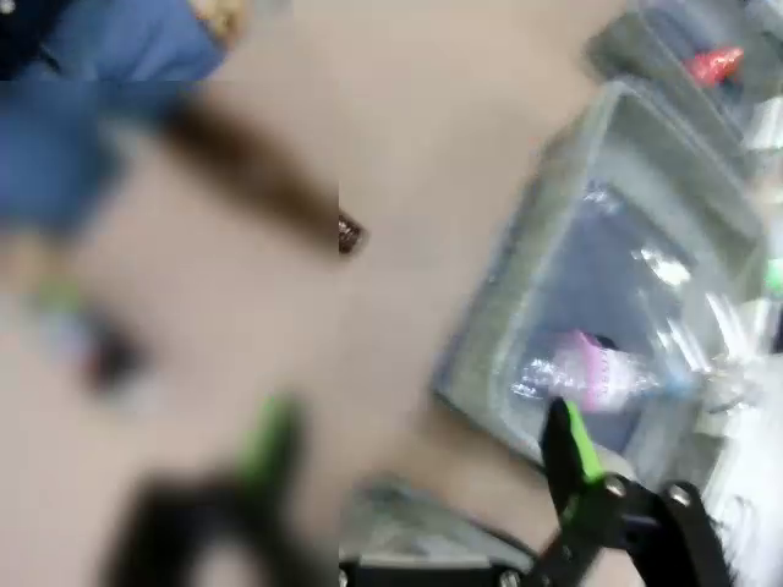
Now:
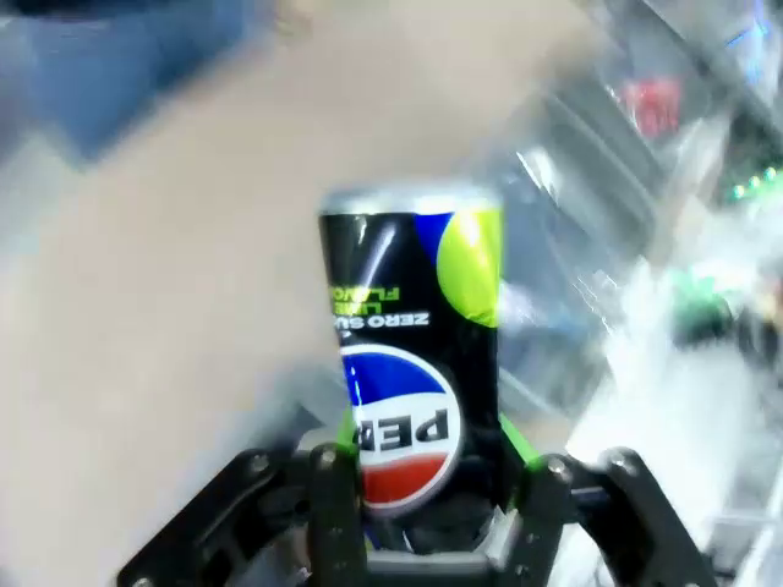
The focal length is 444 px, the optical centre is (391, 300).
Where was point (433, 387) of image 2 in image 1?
moved
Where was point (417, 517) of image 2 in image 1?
moved
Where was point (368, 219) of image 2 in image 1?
moved
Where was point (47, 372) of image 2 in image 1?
[82, 502]
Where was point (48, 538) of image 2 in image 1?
out of view
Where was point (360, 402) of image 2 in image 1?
moved
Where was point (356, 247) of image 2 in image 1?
moved
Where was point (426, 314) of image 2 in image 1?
moved
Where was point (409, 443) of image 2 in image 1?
out of view
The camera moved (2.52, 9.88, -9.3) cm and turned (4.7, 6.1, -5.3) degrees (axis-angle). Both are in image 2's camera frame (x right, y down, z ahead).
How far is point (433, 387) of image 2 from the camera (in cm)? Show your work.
In image 1: it moved, so can't triangulate
Estimated depth ≈ 11.4 cm
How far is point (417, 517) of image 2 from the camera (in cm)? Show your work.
In image 1: it moved, so can't triangulate
Estimated depth ≈ 11.7 cm
